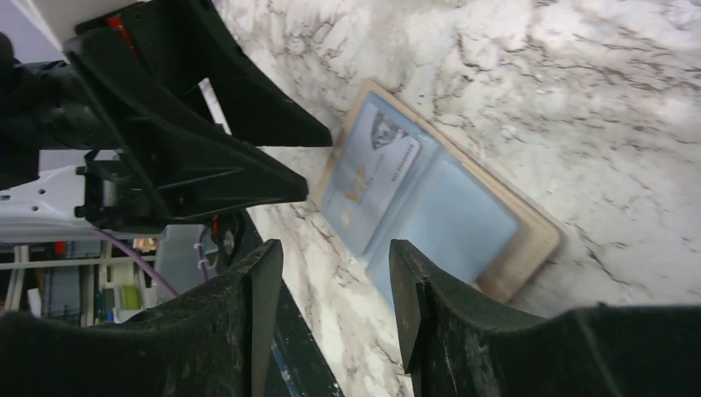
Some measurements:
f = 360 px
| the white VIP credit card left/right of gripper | right |
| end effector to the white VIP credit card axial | 82 millimeters |
